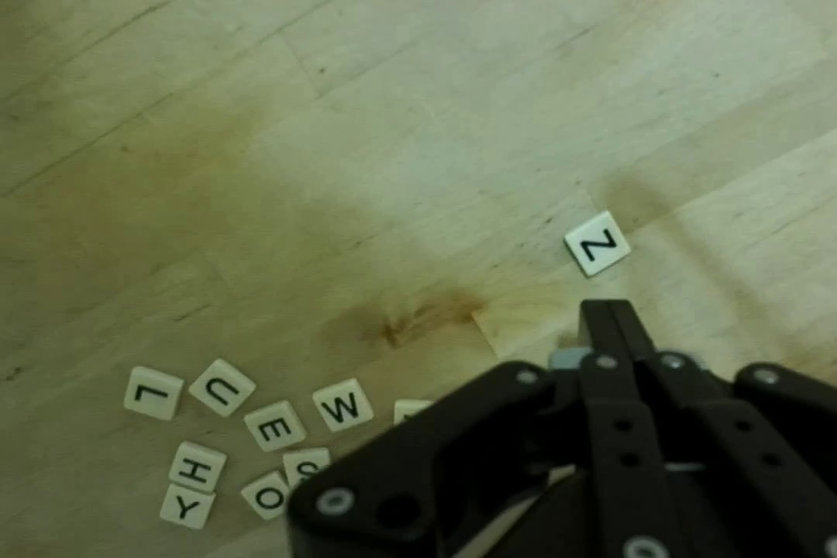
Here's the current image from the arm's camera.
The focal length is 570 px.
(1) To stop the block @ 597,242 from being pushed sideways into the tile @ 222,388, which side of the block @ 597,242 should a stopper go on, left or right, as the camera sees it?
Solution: left
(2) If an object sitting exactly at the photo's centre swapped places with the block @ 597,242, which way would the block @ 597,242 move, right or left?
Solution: left
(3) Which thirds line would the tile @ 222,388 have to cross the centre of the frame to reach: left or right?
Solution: right
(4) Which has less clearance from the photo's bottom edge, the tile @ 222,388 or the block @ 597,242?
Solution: the tile
